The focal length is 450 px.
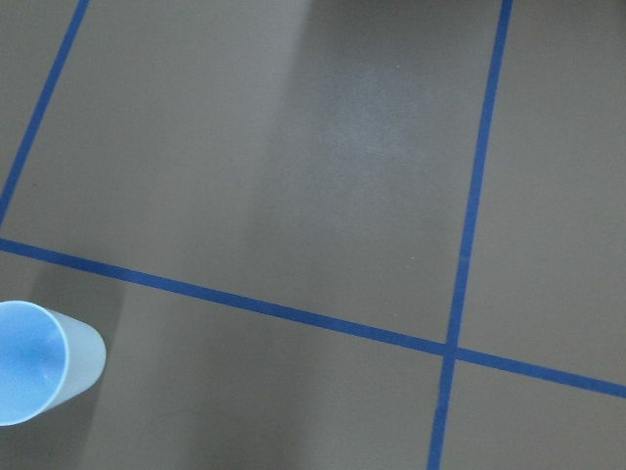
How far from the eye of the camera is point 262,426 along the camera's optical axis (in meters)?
0.34

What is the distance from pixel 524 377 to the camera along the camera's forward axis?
34.0 centimetres

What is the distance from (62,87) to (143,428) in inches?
11.84

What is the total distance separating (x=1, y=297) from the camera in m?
0.37

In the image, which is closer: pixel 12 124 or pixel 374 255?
pixel 374 255

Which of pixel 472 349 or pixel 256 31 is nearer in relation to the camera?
pixel 472 349

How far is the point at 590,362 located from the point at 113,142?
42.3 centimetres

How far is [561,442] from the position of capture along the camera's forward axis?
0.33 meters

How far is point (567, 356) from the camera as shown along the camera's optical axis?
341mm

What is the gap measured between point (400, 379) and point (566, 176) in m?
0.21

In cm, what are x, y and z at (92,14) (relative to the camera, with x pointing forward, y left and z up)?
(41.2, 20.2, 20.1)

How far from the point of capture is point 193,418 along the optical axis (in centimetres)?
35.0

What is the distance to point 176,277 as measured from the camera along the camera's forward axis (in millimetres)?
368

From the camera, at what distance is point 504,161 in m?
0.37

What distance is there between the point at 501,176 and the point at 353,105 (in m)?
0.14

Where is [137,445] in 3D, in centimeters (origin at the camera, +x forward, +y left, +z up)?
(34.9, 13.6, -16.4)

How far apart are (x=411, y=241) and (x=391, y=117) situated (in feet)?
0.35

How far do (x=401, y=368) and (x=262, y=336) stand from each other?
111 mm

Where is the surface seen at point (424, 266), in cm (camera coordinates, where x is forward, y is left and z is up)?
(35.8, -8.9, -2.6)

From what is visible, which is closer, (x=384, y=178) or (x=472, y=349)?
(x=472, y=349)

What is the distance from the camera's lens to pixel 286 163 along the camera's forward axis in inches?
14.89
